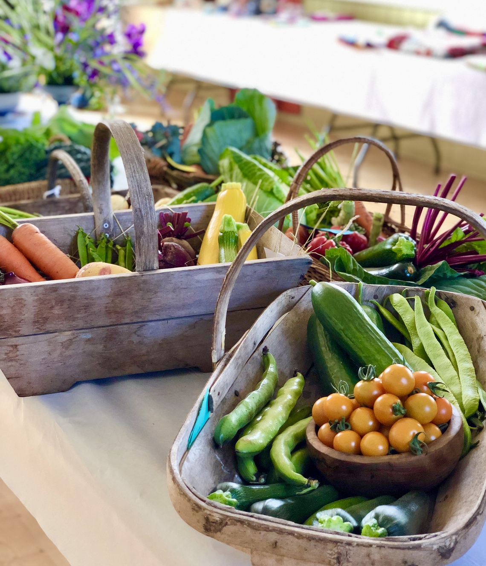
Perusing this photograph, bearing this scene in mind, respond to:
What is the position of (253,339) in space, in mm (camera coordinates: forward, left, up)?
(821, -16, -81)

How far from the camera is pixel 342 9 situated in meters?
5.86

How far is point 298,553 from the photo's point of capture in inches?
21.5

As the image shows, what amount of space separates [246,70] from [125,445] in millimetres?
4770

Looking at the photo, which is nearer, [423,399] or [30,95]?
[423,399]

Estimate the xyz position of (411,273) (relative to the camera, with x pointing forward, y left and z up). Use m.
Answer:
(1.06, -0.31, 0.02)

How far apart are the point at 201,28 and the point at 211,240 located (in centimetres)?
498

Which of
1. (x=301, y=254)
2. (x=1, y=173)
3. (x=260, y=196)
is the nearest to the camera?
(x=301, y=254)

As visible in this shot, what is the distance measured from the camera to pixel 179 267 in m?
0.94

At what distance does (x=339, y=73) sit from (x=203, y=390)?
13.2 feet

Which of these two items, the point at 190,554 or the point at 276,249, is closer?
the point at 190,554

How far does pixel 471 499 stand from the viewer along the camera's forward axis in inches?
23.8

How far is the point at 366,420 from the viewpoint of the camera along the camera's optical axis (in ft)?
2.11

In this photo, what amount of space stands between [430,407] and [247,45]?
4938 millimetres

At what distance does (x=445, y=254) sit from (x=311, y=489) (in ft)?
2.11

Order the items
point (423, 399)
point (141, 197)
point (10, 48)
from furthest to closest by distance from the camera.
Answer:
point (10, 48) > point (141, 197) > point (423, 399)

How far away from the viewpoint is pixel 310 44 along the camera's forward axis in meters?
4.51

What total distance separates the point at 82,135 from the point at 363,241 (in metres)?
1.27

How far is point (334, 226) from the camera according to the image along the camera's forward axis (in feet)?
4.27

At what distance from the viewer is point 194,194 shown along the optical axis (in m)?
1.51

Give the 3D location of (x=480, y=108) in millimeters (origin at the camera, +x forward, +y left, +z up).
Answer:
(3547, -1481, 1085)

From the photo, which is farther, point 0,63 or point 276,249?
point 0,63

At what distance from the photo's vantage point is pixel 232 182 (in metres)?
1.34
